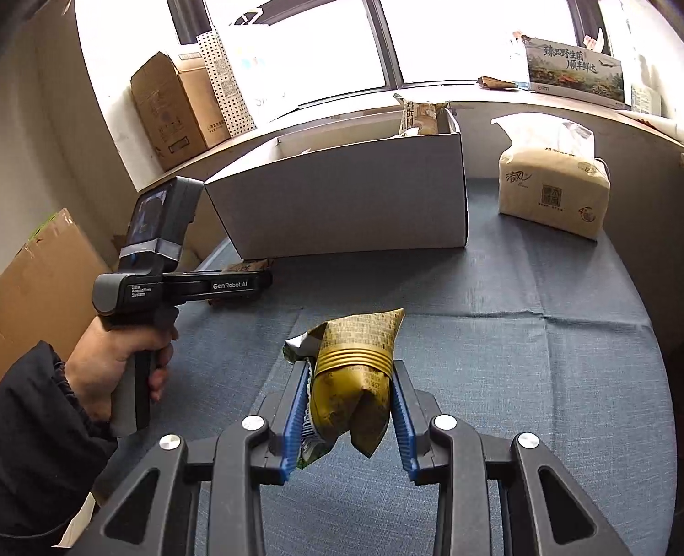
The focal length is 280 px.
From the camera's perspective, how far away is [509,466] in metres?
0.056

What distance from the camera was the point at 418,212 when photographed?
0.853 feet

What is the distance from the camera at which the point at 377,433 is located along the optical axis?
0.314 feet

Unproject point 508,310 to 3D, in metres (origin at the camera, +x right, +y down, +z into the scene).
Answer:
(0.134, 0.024, 0.198)

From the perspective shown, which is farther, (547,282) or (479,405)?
(547,282)

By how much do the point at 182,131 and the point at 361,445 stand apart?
928 millimetres

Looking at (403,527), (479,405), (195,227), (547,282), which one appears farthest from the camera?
(195,227)

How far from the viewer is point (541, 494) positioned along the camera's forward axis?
0.128 feet

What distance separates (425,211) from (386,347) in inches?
7.37

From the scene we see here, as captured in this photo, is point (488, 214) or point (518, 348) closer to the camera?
point (518, 348)

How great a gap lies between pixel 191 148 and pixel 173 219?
731mm

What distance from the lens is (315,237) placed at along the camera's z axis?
1.031ft

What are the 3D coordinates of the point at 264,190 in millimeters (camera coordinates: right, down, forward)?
(-83, -96, 287)

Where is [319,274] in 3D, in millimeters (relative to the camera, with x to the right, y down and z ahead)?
(-24, -3, 298)

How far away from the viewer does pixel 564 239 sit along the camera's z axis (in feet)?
0.786

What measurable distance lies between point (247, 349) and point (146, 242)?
0.130 m

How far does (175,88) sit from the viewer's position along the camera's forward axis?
576mm

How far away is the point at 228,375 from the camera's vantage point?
22.2cm

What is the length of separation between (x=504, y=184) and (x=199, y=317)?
0.387 metres

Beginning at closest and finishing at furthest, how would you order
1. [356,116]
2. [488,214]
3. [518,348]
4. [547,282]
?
[518,348], [547,282], [488,214], [356,116]

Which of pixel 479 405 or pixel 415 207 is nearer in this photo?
pixel 479 405

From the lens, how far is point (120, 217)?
2.799 feet

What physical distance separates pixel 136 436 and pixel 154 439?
0.103 ft
